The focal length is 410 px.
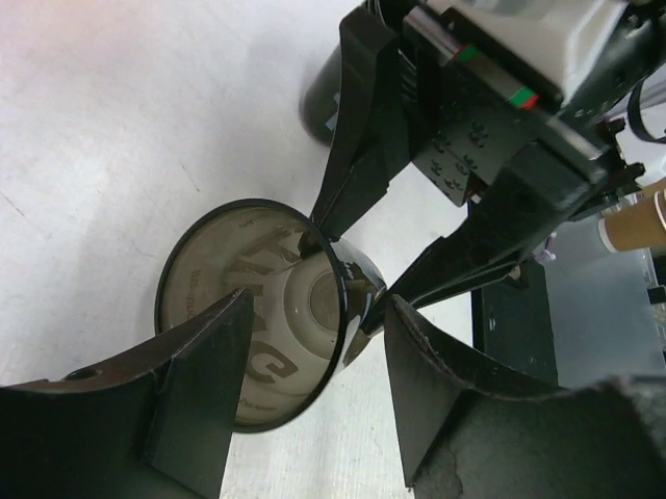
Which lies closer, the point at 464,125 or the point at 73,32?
the point at 464,125

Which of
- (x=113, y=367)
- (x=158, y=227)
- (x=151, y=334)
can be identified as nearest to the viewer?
(x=113, y=367)

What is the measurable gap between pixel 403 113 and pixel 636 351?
2.241ft

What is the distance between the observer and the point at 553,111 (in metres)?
0.121

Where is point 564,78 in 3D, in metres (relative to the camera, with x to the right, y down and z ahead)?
(0.067, -0.050, 0.115)

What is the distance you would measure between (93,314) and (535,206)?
21.7cm

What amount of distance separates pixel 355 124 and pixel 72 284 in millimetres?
171

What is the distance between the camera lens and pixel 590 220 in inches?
27.15

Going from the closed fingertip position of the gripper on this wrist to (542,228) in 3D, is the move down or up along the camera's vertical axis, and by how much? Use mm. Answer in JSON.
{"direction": "up", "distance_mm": 25}

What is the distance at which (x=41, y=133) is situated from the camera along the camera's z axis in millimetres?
230

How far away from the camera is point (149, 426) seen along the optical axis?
0.069 m

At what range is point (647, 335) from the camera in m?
0.693

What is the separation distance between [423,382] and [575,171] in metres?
0.078

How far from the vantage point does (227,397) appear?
0.119 m

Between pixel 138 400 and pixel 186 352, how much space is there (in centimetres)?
2.3

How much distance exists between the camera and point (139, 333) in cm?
22.9

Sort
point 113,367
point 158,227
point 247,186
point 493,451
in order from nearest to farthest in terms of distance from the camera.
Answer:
point 493,451, point 113,367, point 158,227, point 247,186

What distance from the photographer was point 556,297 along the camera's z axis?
533mm

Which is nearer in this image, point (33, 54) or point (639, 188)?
point (33, 54)

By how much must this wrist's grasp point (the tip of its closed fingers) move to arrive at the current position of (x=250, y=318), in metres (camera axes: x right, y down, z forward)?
(-0.024, 0.006, 0.000)

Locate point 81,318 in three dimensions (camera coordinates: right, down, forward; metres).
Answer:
(-0.132, 0.034, 0.215)

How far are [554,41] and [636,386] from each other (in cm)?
11.5

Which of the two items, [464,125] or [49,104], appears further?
[49,104]

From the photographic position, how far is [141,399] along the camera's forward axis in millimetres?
66

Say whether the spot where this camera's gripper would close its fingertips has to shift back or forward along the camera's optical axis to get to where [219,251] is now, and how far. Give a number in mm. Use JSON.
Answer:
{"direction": "forward", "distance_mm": 33}

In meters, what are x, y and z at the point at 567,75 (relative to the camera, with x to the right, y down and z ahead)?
(0.067, -0.051, 0.115)

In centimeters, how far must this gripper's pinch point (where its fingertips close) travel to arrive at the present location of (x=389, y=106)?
8.3
